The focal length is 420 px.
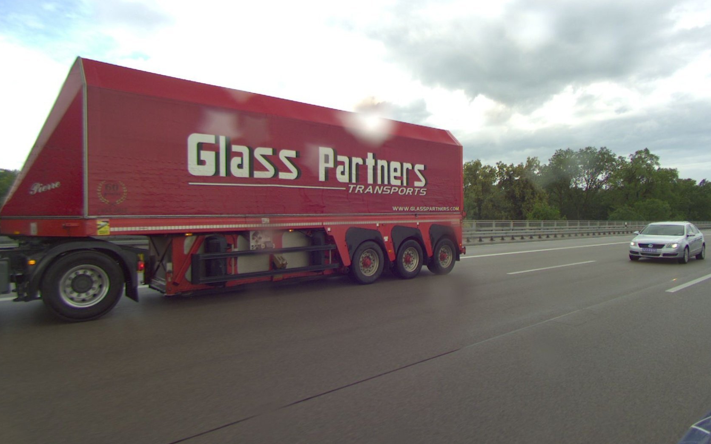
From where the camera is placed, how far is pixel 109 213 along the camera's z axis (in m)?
6.52

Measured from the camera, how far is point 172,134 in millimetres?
6929

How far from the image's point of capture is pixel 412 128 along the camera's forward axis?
10.9m

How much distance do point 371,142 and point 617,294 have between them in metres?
5.88

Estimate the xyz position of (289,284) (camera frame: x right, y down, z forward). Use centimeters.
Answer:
(-144, 131, 932)

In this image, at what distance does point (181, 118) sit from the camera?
6998mm

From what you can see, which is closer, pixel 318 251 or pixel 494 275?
pixel 318 251

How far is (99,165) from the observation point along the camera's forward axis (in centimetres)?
661

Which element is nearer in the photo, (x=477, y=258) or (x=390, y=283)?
(x=390, y=283)

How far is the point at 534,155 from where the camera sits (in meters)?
72.0

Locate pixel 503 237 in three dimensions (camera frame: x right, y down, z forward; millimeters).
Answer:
(10031, 986, 28342)

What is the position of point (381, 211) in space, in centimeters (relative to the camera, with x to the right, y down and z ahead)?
(61, -24, 986)

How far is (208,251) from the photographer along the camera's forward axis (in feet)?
25.5

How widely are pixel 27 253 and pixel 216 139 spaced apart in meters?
3.18

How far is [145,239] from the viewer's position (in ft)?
22.0

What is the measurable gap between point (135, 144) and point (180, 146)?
0.68 m

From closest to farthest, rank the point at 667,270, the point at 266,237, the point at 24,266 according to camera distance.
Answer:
the point at 24,266, the point at 266,237, the point at 667,270

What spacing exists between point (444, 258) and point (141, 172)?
25.1 ft

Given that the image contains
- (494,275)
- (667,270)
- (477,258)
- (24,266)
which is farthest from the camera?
(477,258)

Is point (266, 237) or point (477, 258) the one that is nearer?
point (266, 237)

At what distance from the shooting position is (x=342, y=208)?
9.15 meters

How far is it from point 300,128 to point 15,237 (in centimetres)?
487

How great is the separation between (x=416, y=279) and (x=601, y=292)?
3895 millimetres
